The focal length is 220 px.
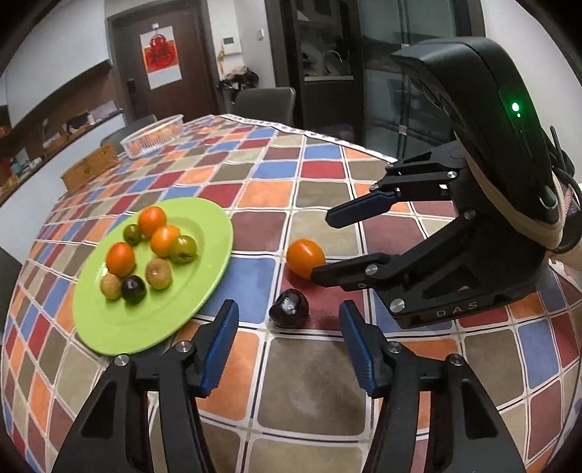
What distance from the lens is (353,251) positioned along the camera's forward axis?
0.210m

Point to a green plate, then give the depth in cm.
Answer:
[203, 233], 23.4 cm

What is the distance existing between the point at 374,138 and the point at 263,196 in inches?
51.49

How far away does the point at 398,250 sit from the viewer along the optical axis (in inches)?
8.09

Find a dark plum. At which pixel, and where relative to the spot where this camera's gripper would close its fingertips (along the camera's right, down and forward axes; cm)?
(289, 307), offset (0.1, 0.7, 2.1)

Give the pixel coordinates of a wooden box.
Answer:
(88, 171)

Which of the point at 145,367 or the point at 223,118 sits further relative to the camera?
the point at 223,118

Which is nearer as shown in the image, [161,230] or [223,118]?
[161,230]

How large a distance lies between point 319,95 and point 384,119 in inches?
40.64

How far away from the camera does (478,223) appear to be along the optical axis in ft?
0.264

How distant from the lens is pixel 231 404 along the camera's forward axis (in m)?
0.121

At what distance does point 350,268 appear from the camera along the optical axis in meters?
0.126

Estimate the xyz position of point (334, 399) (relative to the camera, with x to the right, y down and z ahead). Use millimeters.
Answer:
(29, 99, 119)

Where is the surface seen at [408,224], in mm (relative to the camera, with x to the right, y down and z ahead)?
(138, -27, 231)

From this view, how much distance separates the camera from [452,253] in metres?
0.091

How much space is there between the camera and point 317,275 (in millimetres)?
144

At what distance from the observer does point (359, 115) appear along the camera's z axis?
123.6cm

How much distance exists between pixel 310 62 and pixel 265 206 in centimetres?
276.4

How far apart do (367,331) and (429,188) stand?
4.13 inches
